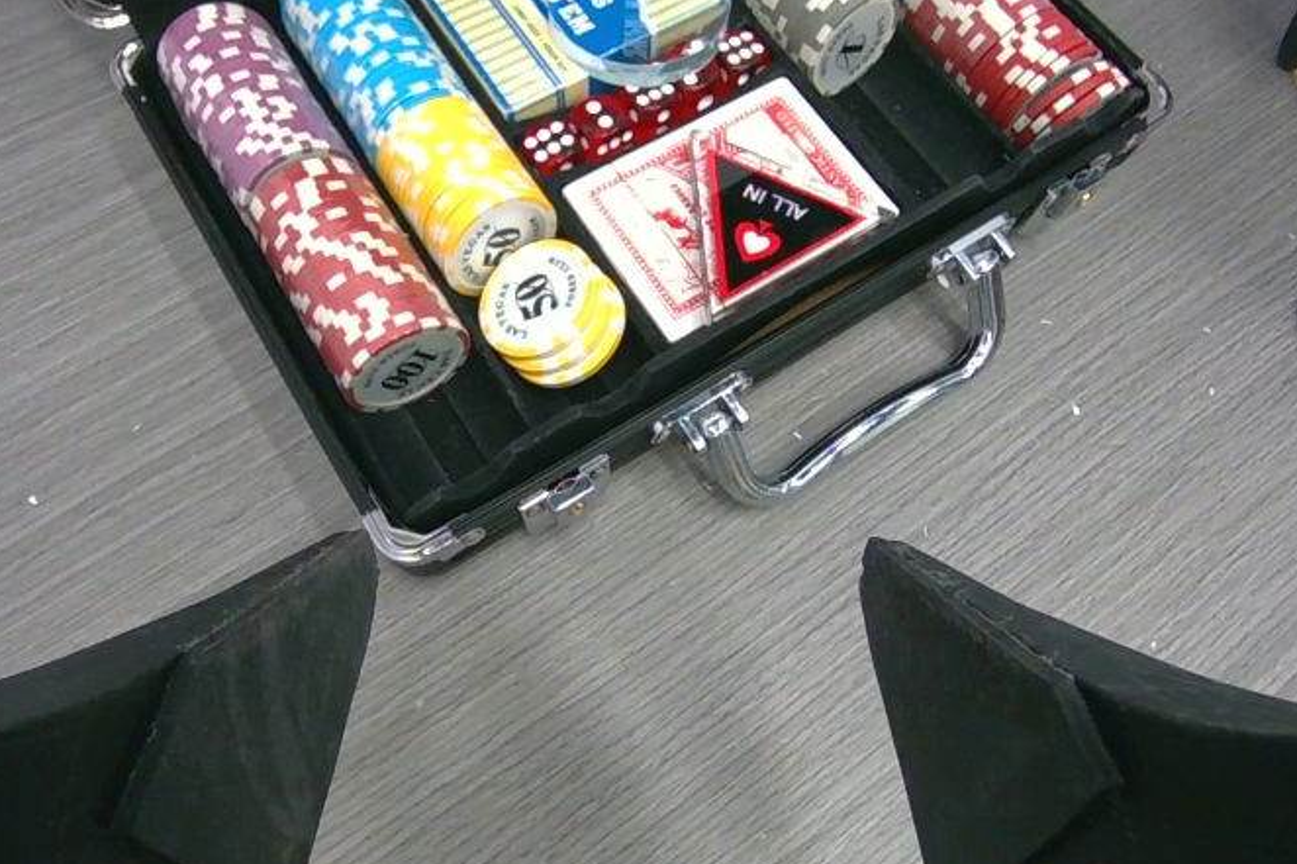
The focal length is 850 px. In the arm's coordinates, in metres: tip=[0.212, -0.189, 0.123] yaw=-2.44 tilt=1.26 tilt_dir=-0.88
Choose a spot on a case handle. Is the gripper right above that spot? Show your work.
Case handle: at (708, 422)
Where the gripper would land: (606, 658)
Gap right in the picture ≈ 0.028 m
Gap up in the picture ≈ 0.061 m
Picture right, in the arm's axes = (cos(yaw), sin(yaw)) = (cos(-2.44), sin(-2.44)) = (-0.764, -0.645)
Picture up, in the arm's axes = (-sin(yaw), cos(yaw)) = (0.645, -0.764)
Move = gap right × picture right + gap up × picture up = 0.028 × (-0.764, -0.645) + 0.061 × (0.645, -0.764) = (0.018, -0.065) m
Goal = tip + move = (0.212, -0.189) + (0.018, -0.065) = (0.230, -0.254) m
Distance to move = √(0.018² + (-0.065)²) = 0.067 m
Lined up (within 0.02 m)? 0.067 ≥ 0.02, so no
